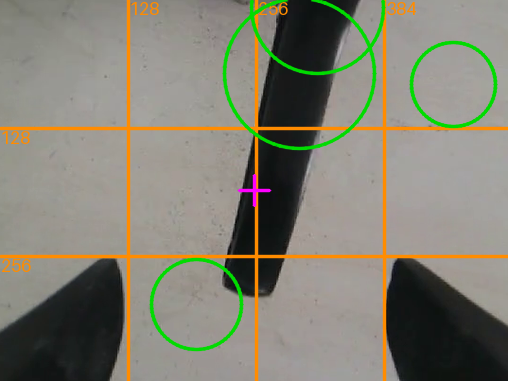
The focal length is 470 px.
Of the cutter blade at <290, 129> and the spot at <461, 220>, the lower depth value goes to the cutter blade at <290, 129>.
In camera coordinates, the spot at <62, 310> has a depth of 3.5 inches.
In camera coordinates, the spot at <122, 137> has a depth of 8.3 inches.
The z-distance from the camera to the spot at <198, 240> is 8.7 inches.
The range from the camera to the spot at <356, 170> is 8.6 inches.
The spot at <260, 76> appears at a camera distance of 8.2 inches.
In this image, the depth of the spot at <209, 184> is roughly 8.5 inches.
